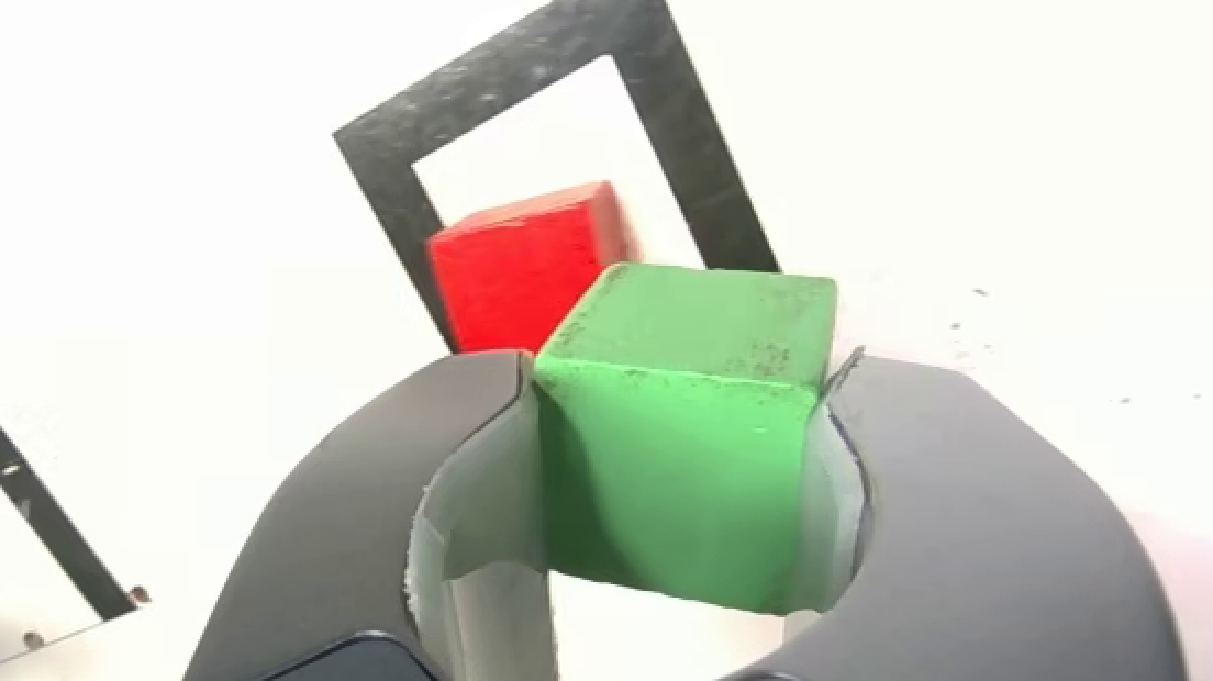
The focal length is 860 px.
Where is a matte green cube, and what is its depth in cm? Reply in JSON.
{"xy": [677, 381], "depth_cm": 10.7}
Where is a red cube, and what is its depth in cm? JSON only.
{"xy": [513, 266], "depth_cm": 20.3}
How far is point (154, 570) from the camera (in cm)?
32.0
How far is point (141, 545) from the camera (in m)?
0.32
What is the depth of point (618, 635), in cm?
28.8
